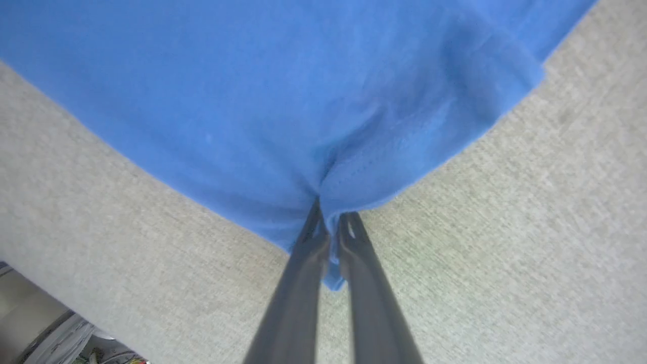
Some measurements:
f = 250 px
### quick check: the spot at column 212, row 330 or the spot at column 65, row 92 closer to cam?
the spot at column 65, row 92

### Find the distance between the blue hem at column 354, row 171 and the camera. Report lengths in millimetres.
87mm

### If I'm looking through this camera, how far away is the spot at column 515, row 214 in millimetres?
94mm

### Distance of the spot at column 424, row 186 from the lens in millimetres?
92mm

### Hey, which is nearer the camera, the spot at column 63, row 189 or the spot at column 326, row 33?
the spot at column 326, row 33

